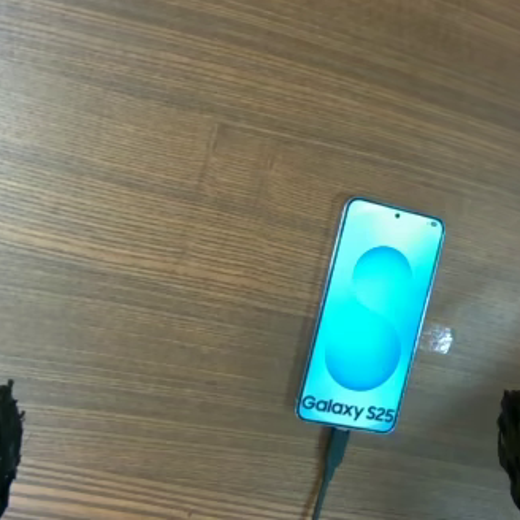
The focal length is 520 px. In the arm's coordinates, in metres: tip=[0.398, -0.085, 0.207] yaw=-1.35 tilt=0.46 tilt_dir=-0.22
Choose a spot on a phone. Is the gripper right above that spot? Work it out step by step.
Phone: pixel (376, 314)
Where the gripper would land: (192, 275)
Gap right in the picture ≈ 0.116 m
Gap up in the picture ≈ -0.026 m
Picture right, in the arm's axes = (cos(yaw), sin(yaw)) = (cos(-1.35), sin(-1.35)) = (0.219, -0.976)
Picture up, in the arm's axes = (-sin(yaw), cos(yaw)) = (0.976, 0.219)
Move = gap right × picture right + gap up × picture up = 0.116 × (0.219, -0.976) + (-0.026) × (0.976, 0.219) = (0.000, -0.119) m
New position = tip + move = (0.398, -0.085) + (0.000, -0.119) = (0.398, -0.204) m
Length of the move = √(0.000² + (-0.119)²) = 0.119 m
Lined up (within 0.02 m)? 0.119 ≥ 0.02, so no
